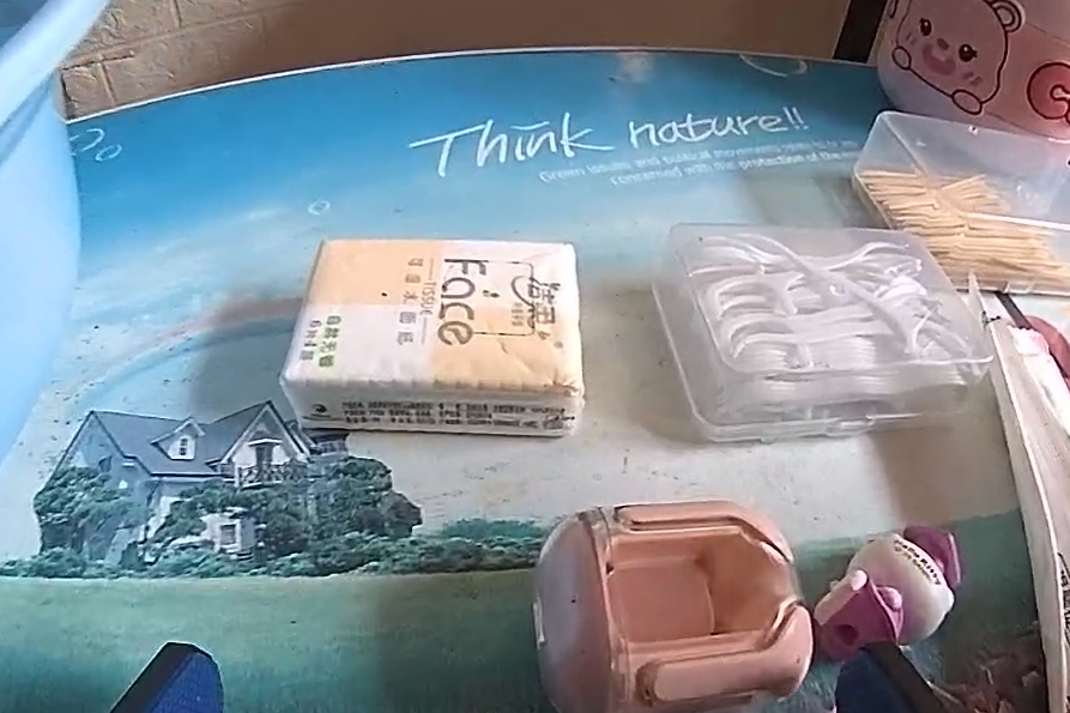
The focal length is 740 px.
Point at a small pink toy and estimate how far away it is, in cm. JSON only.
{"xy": [892, 599], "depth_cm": 12.3}
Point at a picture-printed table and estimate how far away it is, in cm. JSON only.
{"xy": [316, 581], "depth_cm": 14.4}
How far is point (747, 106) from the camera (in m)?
0.267
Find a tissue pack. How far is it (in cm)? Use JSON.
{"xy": [442, 338], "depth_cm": 15.3}
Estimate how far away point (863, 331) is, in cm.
16.5
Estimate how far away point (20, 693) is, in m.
0.123
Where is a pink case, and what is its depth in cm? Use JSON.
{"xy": [676, 617], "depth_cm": 11.6}
